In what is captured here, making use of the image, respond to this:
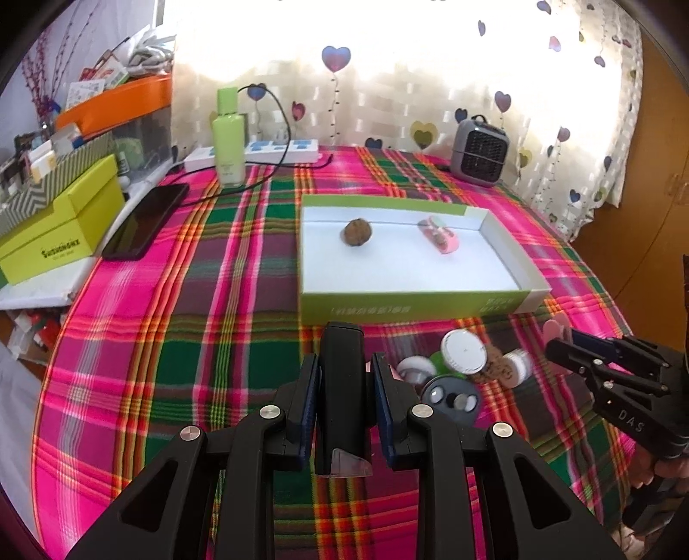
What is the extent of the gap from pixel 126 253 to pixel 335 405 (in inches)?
11.53

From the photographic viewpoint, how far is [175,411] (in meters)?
0.140

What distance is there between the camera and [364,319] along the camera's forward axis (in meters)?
0.198

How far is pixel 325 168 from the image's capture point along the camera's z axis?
420 millimetres

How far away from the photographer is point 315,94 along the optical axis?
1.485 ft

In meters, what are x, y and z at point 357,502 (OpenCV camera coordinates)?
(0.008, 0.120, 0.118)

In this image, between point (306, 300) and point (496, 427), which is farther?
point (306, 300)

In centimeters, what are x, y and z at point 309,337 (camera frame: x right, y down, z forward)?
(-2.6, 3.3, 19.2)

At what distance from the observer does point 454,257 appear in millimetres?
278

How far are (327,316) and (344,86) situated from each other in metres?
0.524

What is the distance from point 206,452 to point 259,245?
0.225 metres

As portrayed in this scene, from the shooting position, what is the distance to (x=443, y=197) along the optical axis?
38.3 centimetres

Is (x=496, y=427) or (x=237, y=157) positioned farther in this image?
(x=237, y=157)

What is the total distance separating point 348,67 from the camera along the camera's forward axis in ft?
1.333

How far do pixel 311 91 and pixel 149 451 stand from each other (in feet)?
2.081

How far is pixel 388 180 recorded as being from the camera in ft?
1.339

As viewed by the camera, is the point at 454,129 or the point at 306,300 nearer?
the point at 306,300

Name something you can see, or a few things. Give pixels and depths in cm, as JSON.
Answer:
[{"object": "green bottle", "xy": [228, 138], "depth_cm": 29.5}, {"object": "black phone", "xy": [144, 222], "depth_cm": 26.1}, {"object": "power strip", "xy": [259, 153], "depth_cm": 40.2}]
